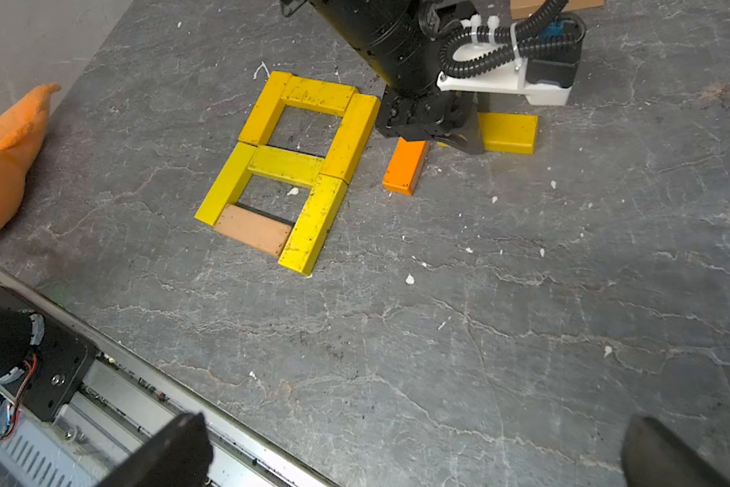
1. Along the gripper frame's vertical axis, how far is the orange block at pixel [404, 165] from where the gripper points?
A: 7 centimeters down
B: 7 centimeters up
A: 7 centimeters down
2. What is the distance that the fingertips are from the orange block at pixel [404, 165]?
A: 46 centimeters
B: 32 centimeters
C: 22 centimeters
B: 32 centimeters
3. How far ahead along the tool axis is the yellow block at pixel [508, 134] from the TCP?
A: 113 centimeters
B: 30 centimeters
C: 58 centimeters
B: 30 centimeters
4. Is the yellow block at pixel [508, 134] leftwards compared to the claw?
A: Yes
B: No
B: No
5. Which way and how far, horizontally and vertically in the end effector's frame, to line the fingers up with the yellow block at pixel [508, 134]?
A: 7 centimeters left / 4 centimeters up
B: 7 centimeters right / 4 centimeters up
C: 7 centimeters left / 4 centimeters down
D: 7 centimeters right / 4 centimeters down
D: 7 centimeters right / 4 centimeters down
